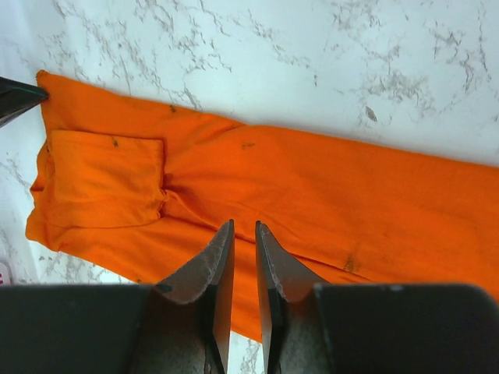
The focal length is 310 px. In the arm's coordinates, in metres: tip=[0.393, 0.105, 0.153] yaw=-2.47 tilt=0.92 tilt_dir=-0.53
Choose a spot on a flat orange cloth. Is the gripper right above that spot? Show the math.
Flat orange cloth: pixel (312, 179)
Where the gripper would land: (310, 207)
Error right in the image ≈ 0.001 m
Error up in the image ≈ 0.024 m
Image right, in the arm's axes = (cos(yaw), sin(yaw)) = (cos(-2.47), sin(-2.47)) = (-0.783, -0.622)
Image up, in the arm's axes = (-sin(yaw), cos(yaw)) = (0.622, -0.783)
Move = error right * image right + error up * image up = 0.001 * (-0.783, -0.622) + 0.024 * (0.622, -0.783) = (0.014, -0.019) m
New position = tip + move = (0.393, 0.105) + (0.014, -0.019) = (0.407, 0.086) m
Distance to move = sqrt(0.014^2 + (-0.019)^2) = 0.024 m
Lined up (within 0.02 m)? 0.024 >= 0.02, so no
